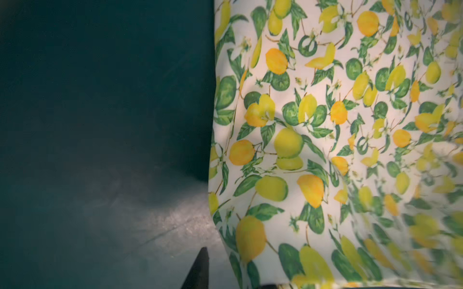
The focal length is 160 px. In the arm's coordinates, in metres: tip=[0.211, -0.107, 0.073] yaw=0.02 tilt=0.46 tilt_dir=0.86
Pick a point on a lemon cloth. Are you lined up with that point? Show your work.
Lemon cloth: pixel (320, 124)
Spot straight below the gripper: (229, 239)
Gap right in the picture ≈ 0.117 m
Gap up in the picture ≈ 0.064 m
Picture right, in the arm's axes = (cos(yaw), sin(yaw)) = (cos(0.02), sin(0.02)) = (1.000, 0.020)
Picture up, in the arm's axes = (-sin(yaw), cos(yaw)) = (-0.020, 1.000)
Move = gap right · picture right + gap up · picture up = 0.117 · (1.000, 0.020) + 0.064 · (-0.020, 1.000) = (0.116, 0.066) m
Target = tip + move = (0.211, -0.107) + (0.116, 0.066) = (0.327, -0.041) m
Length of the move = √(0.116² + 0.066²) = 0.133 m
Lined up (within 0.02 m)? 0.133 ≥ 0.02, so no
